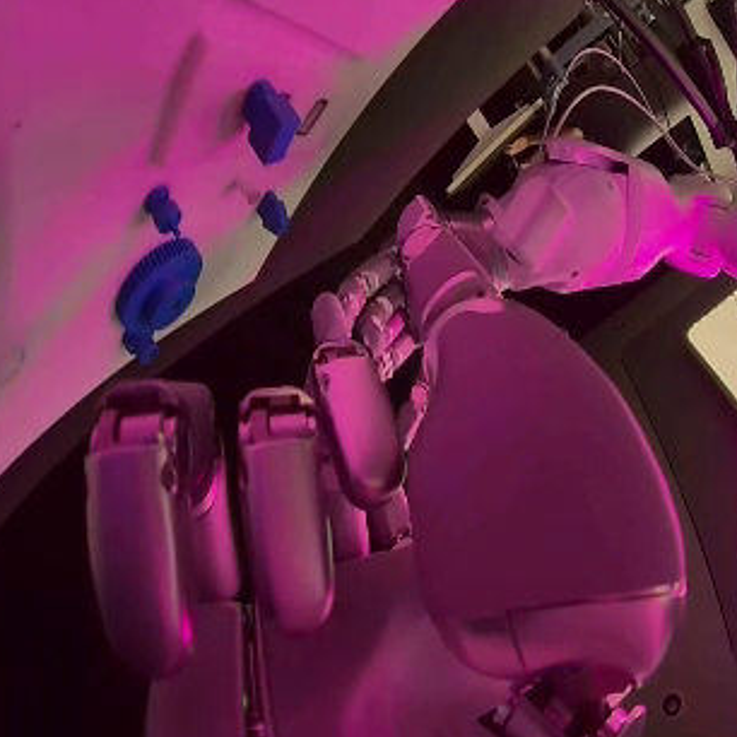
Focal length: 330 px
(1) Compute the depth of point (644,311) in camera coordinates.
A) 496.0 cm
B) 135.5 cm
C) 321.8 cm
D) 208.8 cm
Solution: D) 208.8 cm
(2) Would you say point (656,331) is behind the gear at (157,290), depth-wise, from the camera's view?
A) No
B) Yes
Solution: B) Yes
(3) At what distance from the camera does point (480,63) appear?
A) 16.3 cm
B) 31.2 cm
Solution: B) 31.2 cm
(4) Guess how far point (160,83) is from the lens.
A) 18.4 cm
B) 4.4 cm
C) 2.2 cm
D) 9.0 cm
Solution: D) 9.0 cm
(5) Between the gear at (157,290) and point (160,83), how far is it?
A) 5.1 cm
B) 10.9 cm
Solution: B) 10.9 cm
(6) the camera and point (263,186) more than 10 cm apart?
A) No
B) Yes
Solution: B) Yes
